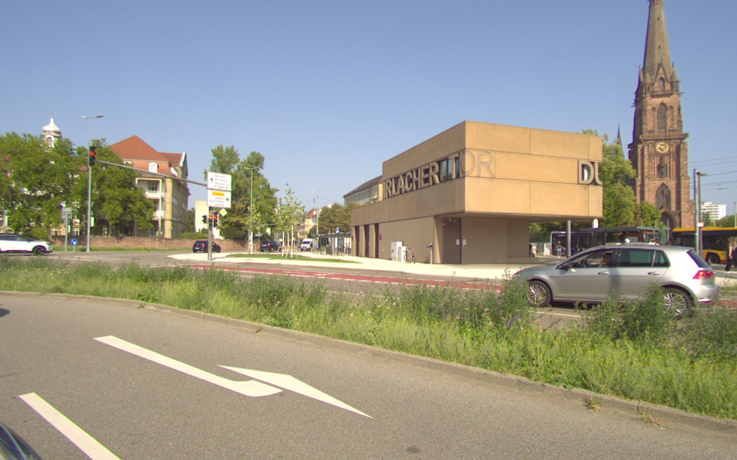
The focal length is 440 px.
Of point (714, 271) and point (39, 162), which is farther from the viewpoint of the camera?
point (39, 162)

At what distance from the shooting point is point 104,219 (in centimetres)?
7649

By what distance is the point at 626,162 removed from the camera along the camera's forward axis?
70436 millimetres

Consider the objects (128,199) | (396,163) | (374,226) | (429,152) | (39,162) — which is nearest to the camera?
(429,152)

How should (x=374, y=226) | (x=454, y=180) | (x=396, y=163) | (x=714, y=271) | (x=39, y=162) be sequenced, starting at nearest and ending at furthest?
1. (x=714, y=271)
2. (x=454, y=180)
3. (x=396, y=163)
4. (x=374, y=226)
5. (x=39, y=162)

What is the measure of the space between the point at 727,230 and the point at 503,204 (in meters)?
21.8

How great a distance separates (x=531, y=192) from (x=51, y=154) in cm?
8019

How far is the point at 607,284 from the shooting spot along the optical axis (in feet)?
30.7

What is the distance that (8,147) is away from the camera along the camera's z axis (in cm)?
7081

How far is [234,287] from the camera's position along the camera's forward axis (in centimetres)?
950

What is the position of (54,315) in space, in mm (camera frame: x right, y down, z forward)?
(-5973, 1583, 8444)

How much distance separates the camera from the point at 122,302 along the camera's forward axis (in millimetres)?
9565

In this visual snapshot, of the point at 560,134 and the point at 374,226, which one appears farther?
the point at 374,226

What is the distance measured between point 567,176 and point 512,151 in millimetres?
3795

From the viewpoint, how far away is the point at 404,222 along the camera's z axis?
30563 mm

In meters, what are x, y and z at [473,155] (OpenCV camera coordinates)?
(5.53, -3.78, 23.10)

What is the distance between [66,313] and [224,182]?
78.5 ft

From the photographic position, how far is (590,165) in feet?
83.8

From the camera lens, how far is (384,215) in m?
34.4

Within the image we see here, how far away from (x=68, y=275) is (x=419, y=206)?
19.9 metres

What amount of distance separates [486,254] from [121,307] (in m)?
21.8

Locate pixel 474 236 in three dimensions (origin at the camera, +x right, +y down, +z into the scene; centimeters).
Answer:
(650, 39, 2701)
